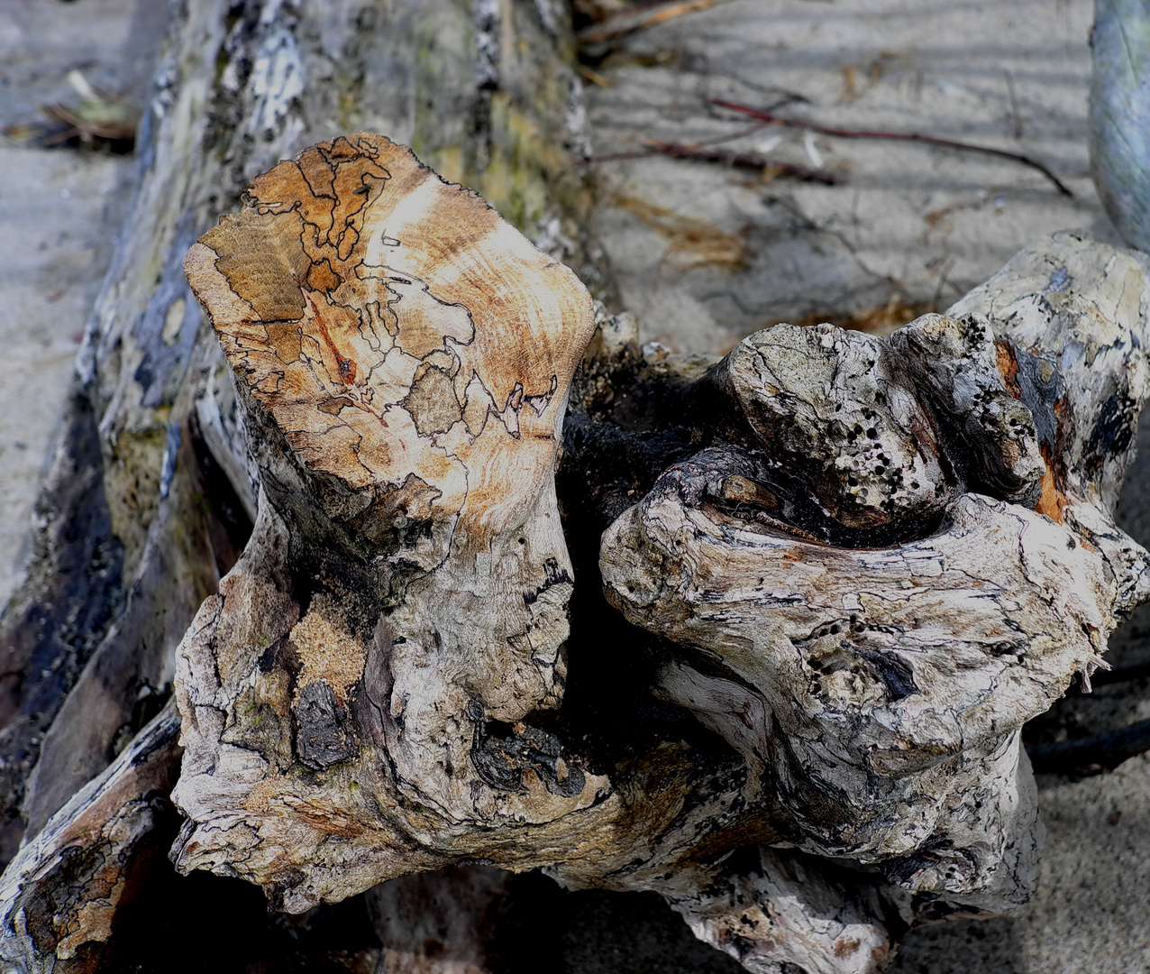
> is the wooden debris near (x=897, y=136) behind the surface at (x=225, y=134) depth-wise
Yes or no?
Yes.
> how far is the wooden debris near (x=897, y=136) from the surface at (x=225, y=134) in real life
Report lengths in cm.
39.8 centimeters.
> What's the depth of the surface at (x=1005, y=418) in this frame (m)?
0.361 meters.
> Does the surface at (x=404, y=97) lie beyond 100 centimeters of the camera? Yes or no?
No.
